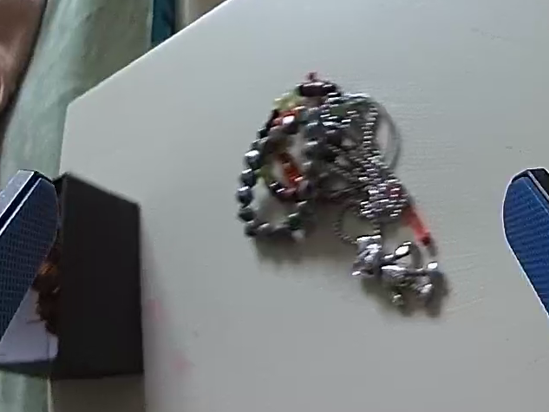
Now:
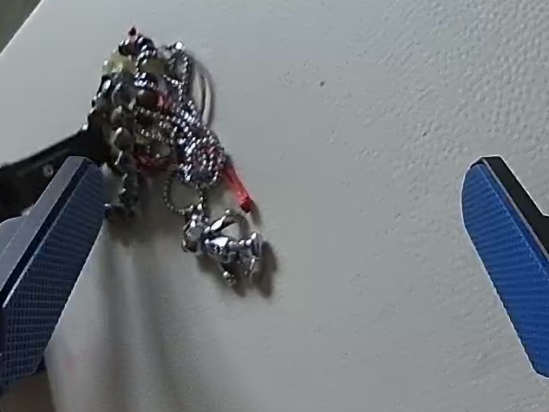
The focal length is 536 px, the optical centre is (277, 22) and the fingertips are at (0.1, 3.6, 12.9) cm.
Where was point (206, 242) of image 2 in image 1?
[384, 268]
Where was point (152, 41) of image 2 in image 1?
[339, 88]
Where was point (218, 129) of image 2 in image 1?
[401, 174]
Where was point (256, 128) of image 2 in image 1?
[440, 177]
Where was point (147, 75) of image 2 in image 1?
[335, 117]
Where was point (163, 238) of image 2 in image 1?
[325, 261]
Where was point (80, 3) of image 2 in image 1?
[243, 39]
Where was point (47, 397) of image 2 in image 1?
[140, 397]
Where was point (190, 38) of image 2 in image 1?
[379, 91]
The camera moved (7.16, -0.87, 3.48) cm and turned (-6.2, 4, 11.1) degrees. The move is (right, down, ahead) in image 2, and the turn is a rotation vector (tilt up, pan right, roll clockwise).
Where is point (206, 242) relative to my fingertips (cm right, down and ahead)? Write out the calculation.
Match in image 1: (384, 268)
Lens distortion: too large to triangulate
Estimated depth ≈ 18.5 cm
Right of the camera ≈ -2.6 cm
Down from the camera ≈ 8.1 cm
Offset = (right, down, depth) - fingertips = (-2.6, 8.1, 18.5) - (0.1, 3.6, 12.9) = (-2.7, 4.5, 5.6) cm
Would the fingertips close on that exact spot? no
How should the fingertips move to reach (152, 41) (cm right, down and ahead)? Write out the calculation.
Match in image 1: (339, 88)
Lens distortion: small
Without the rotation = (339, 88) rotated by (6.2, -4, -11.1) degrees = (307, 20)
Shift in x = 307 - 152 = 155 px
Pixels from centre = 307 - 277 = 30 px
Depth = (focal length × move right - pixels from centre × move ahead) / shift = (536 × 7.16 - 30 × 3.48) / 155 = (3837.76 - 104.4) / 155 = 3733.36 / 155 = 24.1 cm
Right of the camera = (x - centre x) × depth / focal length = (152 - 277) × 24.1 / 536 = -5.6 cm
Down from the camera = (y - centre y) × depth / focal length = (41 - 22) × 24.1 / 536 = 0.9 cm
Offset = (right, down, depth) - fingertips = (-5.6, 0.9, 24.1) - (0.1, 3.6, 12.9) = (-5.7, -2.7, 11.2) cm
Would the fingertips close on that exact spot? no
